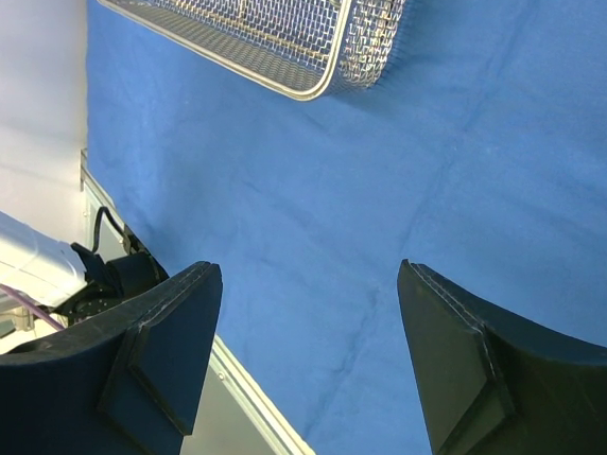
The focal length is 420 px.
| the blue cloth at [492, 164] left-right relation to gripper | Right. |
| the blue cloth along-axis offset from the fingertips | 9.8 cm. |
